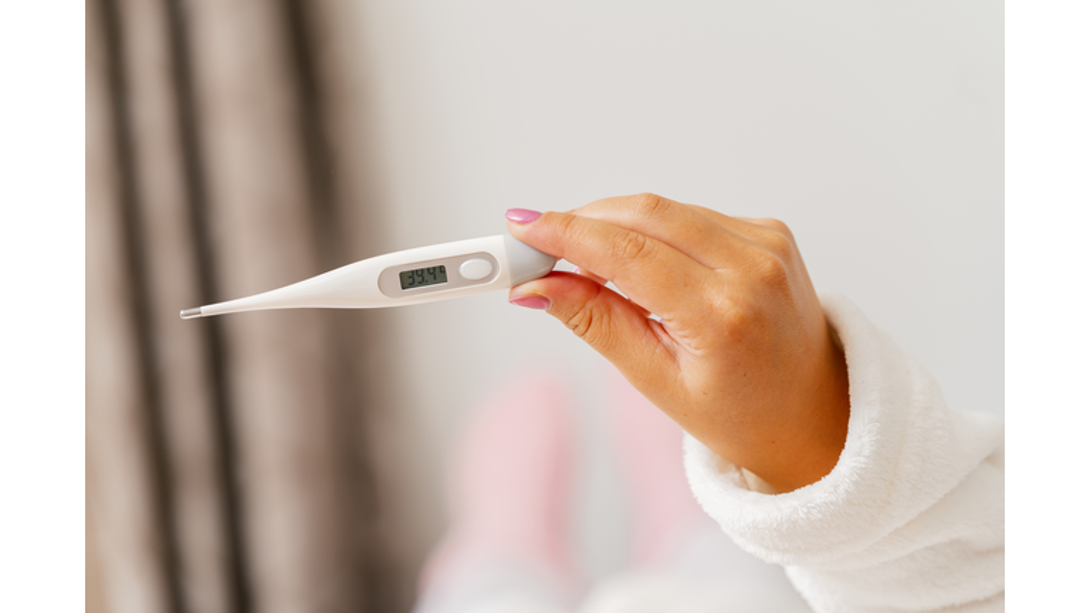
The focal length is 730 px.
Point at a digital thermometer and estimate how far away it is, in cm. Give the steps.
Pixel: (406, 277)
Edges: (182, 314), (554, 257)
Size in the image = sqrt((554 - 182)^2 + (314 - 257)^2) = 376 px
Real size ≈ 12.2 cm
Depth = focal length * real size / size in the image = 730 * 12.2 / 376 = 23.7 cm
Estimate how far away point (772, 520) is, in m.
0.234
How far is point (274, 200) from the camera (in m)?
0.337
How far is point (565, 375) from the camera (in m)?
0.352
